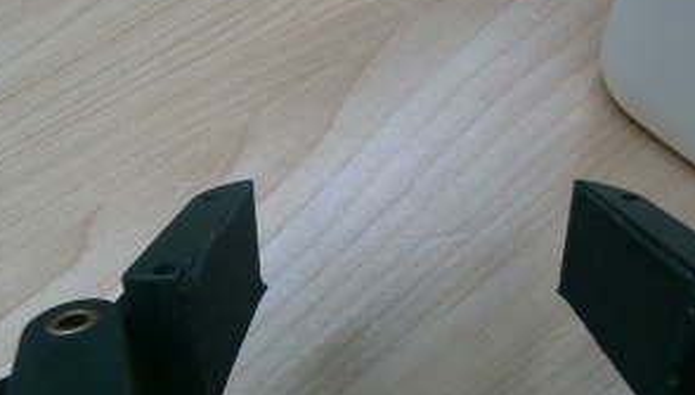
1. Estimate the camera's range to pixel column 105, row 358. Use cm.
6.3
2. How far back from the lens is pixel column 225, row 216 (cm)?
9.0
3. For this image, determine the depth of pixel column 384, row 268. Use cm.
13.2
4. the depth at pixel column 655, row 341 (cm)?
7.3
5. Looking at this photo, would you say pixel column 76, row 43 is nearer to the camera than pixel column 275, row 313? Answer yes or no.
no
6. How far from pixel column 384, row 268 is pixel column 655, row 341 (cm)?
6.9
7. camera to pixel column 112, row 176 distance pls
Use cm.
15.7
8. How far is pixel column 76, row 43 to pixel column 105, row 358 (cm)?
16.2
